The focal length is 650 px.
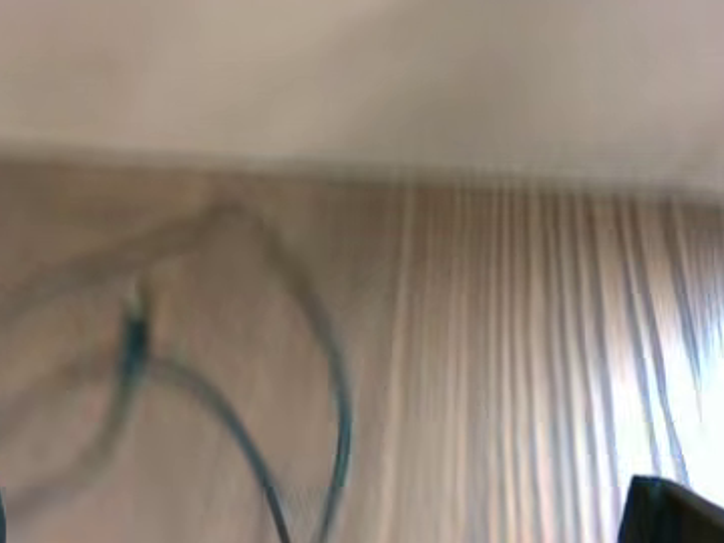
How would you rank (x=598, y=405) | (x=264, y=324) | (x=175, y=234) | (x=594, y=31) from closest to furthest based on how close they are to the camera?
(x=594, y=31) < (x=598, y=405) < (x=264, y=324) < (x=175, y=234)

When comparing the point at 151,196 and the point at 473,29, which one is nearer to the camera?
the point at 473,29

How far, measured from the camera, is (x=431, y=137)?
358 mm

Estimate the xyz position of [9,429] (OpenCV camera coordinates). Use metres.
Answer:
(-0.178, 0.080, 0.317)

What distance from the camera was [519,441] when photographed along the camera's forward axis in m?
0.310

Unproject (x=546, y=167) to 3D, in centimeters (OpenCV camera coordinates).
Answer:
(10.1, -5.7, 36.8)

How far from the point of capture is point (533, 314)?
33.7 centimetres

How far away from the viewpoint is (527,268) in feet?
1.145

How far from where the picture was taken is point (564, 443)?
0.310m

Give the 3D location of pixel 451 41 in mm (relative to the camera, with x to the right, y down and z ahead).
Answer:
(41, -107, 306)

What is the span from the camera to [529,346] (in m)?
0.330

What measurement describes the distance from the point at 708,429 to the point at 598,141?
150 millimetres

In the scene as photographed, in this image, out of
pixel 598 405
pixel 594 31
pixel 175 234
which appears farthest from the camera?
pixel 175 234

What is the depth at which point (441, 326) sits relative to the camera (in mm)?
336

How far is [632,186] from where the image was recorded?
1.216 feet

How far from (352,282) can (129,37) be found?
169 millimetres

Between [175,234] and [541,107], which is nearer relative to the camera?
[541,107]

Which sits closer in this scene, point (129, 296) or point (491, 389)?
point (491, 389)

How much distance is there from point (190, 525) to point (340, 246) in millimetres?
160

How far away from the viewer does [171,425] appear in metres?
0.317

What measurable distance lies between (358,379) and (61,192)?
0.695ft

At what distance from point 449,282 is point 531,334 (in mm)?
49

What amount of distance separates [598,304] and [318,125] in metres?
0.175
